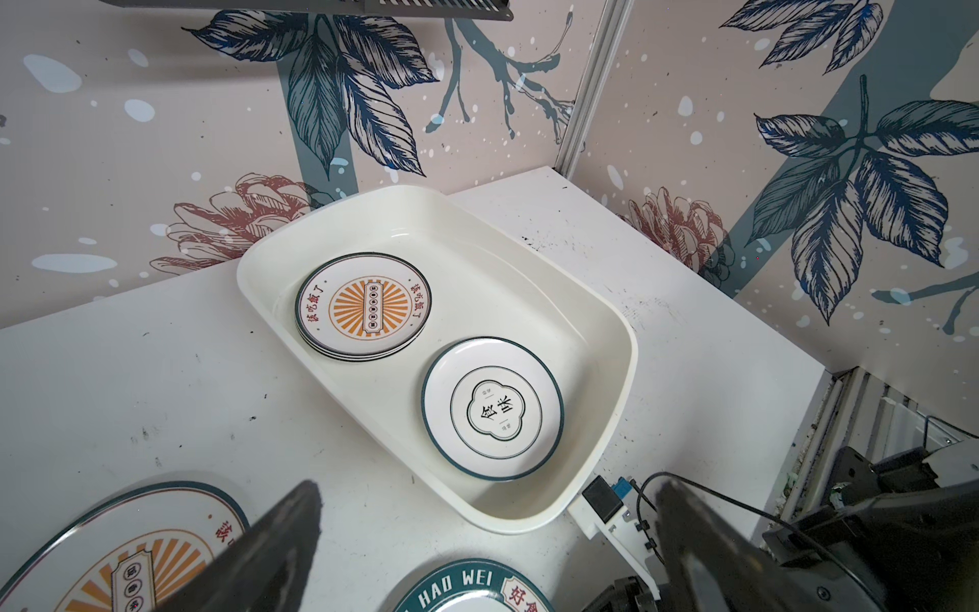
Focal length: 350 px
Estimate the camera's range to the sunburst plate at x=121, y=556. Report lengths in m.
Close to 0.297 m.

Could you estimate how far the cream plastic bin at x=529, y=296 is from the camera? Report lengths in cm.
54.9 cm from the camera.

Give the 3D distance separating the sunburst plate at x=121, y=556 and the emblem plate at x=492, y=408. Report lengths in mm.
Somewhere around 362 mm.

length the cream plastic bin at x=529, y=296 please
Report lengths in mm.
I'd say 472 mm.

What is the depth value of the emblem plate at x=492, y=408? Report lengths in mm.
It's 442 mm away.

